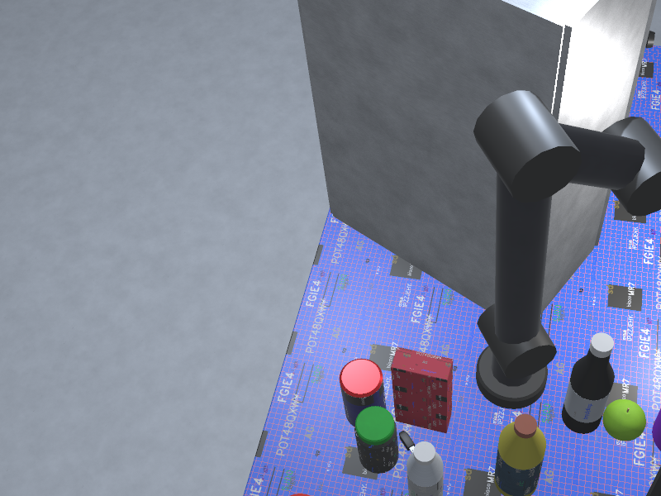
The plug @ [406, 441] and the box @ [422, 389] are 0.13 meters apart.
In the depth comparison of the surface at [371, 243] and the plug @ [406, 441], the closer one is the plug @ [406, 441].
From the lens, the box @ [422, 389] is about 1.33 meters away.
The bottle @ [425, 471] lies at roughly 1.26 meters from the camera.
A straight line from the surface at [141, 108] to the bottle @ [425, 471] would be 2.04 meters long.
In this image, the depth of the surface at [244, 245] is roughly 2.61 meters.
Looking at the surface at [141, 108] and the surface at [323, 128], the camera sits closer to the surface at [323, 128].
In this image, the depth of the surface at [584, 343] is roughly 1.49 meters.
